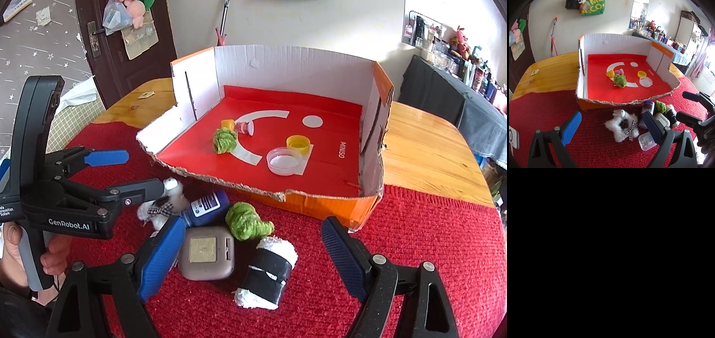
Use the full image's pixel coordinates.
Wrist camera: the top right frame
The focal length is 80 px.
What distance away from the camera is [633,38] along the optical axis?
0.253 metres

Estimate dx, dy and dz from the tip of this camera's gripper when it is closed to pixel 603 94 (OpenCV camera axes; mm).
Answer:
(-19, -22, 49)

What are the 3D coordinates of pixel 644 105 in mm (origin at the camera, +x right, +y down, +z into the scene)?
(68, 34, 156)

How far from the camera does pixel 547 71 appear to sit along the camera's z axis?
9.38 inches

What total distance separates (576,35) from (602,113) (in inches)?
50.12

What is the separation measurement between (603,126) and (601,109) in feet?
0.122

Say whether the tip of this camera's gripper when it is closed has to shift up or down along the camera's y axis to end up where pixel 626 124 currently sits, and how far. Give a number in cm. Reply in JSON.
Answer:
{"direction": "down", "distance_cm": 3.0}

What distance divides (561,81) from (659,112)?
28.1 cm

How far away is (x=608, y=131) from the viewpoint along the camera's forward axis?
0.435ft

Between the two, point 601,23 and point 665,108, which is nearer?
point 665,108

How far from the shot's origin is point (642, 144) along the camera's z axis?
0.358 ft

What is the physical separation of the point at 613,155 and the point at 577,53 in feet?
1.399

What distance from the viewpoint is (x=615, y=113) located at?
143mm

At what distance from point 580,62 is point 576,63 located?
0.127 m

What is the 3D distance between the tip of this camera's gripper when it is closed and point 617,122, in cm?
2.7

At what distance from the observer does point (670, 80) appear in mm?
213

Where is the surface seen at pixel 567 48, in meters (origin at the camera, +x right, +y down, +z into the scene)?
(-0.743, -0.670, 1.018)

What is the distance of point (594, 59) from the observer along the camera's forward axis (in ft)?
0.911

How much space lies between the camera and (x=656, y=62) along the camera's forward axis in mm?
268

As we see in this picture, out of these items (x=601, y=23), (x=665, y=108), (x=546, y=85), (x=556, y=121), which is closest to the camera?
(x=556, y=121)

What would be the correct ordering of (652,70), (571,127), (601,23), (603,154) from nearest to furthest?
(571,127)
(603,154)
(652,70)
(601,23)

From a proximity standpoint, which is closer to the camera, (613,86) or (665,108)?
(665,108)

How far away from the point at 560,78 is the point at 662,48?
0.371m

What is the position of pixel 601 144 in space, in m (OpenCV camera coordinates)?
(-0.019, 0.097, 0.114)

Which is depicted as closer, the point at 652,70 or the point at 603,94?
the point at 603,94

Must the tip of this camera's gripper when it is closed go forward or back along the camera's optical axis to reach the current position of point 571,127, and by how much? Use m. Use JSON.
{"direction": "back", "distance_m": 0.055}

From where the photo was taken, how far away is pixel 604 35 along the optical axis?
0.227 metres
